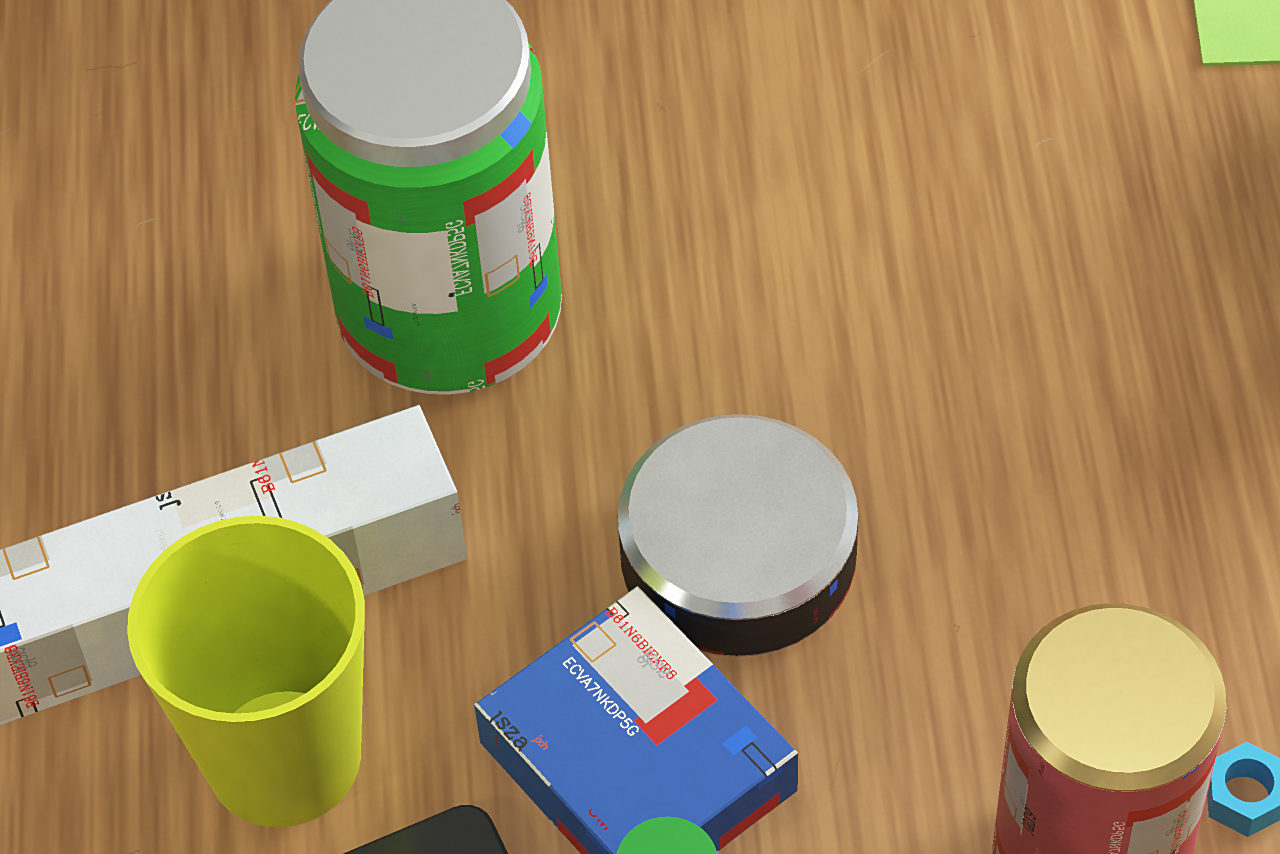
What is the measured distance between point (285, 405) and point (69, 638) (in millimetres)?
143

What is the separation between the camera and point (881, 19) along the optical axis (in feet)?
4.376

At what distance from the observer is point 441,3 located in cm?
114.7

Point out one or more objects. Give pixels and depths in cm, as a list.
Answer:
- cup (255, 652): 114.9 cm
- jar (431, 188): 112.9 cm

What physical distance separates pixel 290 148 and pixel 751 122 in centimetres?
18.2

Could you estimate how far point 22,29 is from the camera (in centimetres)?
134.7

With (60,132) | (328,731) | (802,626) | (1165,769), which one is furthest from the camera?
(60,132)

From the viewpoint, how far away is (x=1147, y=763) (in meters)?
1.010

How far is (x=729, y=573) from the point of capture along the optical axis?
1.153 m

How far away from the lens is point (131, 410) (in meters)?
1.242

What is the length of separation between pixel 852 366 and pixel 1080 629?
0.230m

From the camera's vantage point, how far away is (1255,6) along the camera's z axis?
4.356ft

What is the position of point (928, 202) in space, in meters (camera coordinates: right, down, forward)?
(0.112, -0.087, 1.283)

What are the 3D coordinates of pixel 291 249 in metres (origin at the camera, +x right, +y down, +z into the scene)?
(-0.135, -0.069, 1.281)

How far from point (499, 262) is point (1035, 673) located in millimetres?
266

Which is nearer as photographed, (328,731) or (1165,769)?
(1165,769)

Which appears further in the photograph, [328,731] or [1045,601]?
[1045,601]

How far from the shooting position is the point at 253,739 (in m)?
1.070
